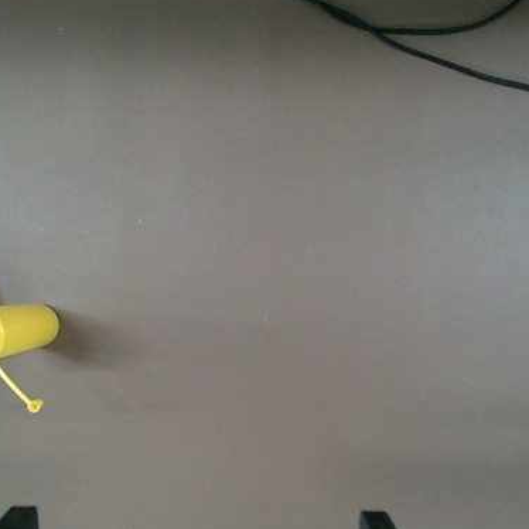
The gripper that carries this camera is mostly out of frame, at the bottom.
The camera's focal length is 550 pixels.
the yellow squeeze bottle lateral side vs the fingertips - left
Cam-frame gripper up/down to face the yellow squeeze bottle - up
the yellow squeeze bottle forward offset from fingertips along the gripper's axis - 30.8 centimeters
